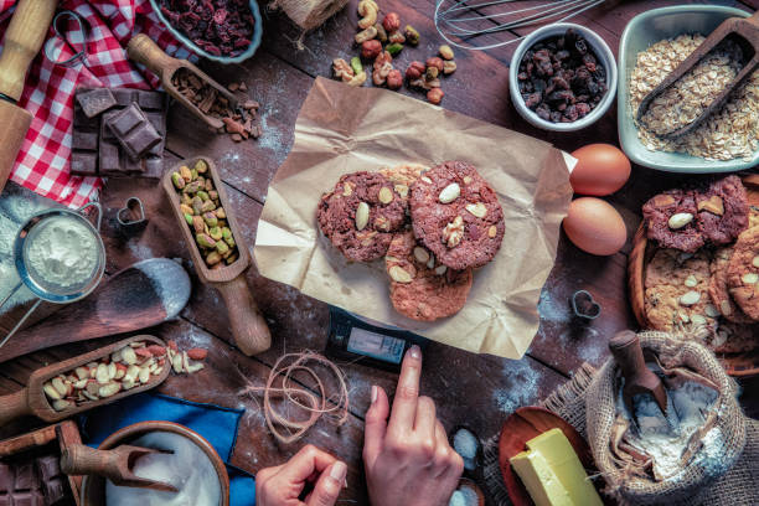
[request] distance from camera to the point at (640, 71)? Use centimetres.
[reply] 69.1
[request] Is the cookie with nuts at (457, 216) in excess of 150cm from the lens? (yes/no)
[reply] no
[request] In the actual world, the brown parchment paper at (422, 140) is how far from the cookie with nuts at (457, 216)? Use centimetres.
[reply] 8.6
[request] How much distance lies between the wooden spoon at (225, 275) and the point at (4, 292), point to point? Use centimetres.
[reply] 21.8
[request] how far between the point at (640, 71) and the point at (306, 363)
Use centimetres.
[reply] 42.4
[request] Guess how far the wooden spoon at (225, 275) is from the lens. Use centimetres.
[reply] 66.6
